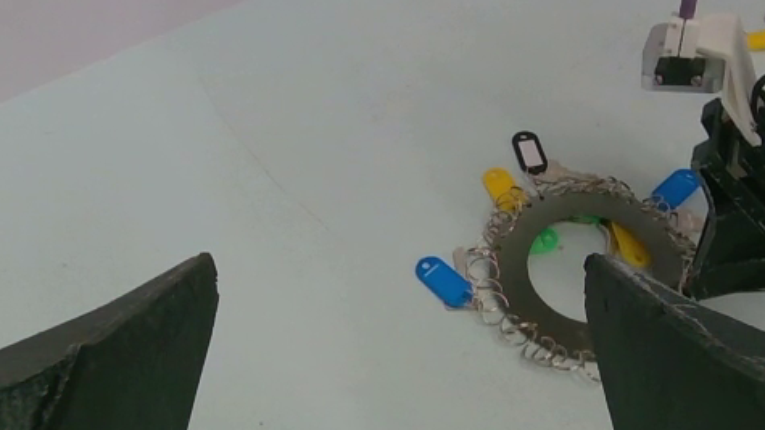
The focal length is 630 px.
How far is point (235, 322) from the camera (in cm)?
44.0
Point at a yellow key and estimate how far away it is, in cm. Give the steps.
Location: (627, 242)
Opposite edges: (612, 231), (646, 265)
Size in pixels = √((646 − 612)² + (265 − 231)²) = 48 px
Actual size ≈ 3.4 cm
Depth = focal length × actual size / size in pixels = 630 × 3.4 / 48 = 44.6 cm
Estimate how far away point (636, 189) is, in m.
0.49
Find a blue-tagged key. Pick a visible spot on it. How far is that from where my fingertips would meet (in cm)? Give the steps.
Where the fingertips would meet: pixel (397, 269), depth ≈ 14.9 cm
Blue-tagged key: pixel (448, 285), depth ≈ 44.5 cm
Forward = object depth − fingertip depth = 44.5 − 14.9 = 29.6 cm
Right of the fingertips ≈ 3.3 cm
Down from the fingertips ≈ 4.6 cm
Total distance = √(forward² + right² + down²) = √(29.6² + 3.3² + 4.6²) = 30.1 cm
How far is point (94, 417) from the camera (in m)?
0.09
